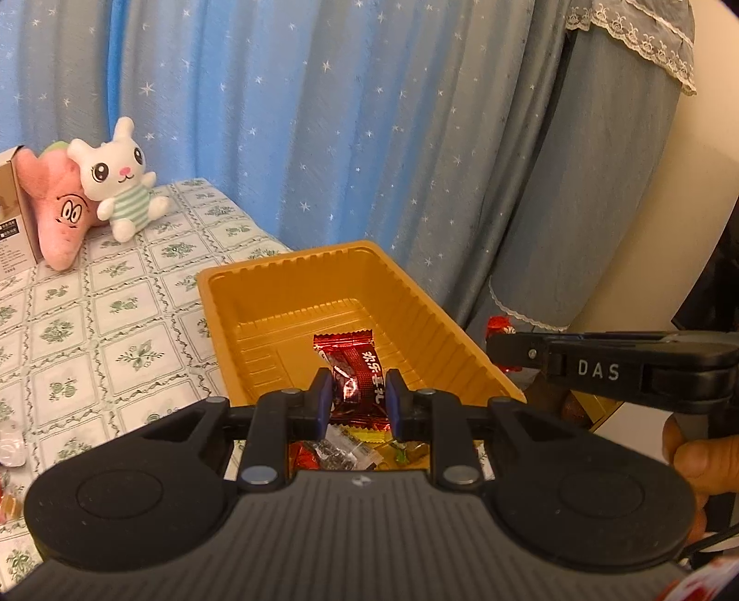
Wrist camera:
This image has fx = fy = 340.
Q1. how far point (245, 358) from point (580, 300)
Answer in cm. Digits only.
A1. 112.3

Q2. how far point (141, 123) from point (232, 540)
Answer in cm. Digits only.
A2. 74.4

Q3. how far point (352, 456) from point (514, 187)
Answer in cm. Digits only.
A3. 106.8

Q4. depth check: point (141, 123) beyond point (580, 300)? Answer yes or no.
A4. No.

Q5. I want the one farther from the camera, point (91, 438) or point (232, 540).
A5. point (91, 438)

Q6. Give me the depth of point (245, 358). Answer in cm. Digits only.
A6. 33.2

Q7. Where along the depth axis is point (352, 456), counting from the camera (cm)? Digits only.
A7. 24.6

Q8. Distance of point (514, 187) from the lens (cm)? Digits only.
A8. 104.5

